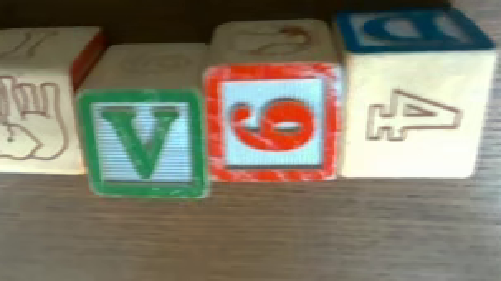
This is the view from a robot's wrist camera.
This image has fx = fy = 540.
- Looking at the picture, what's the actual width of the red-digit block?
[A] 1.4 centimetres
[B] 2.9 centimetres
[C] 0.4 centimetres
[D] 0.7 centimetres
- B
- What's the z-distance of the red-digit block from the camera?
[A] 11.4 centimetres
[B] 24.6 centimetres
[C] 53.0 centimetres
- A
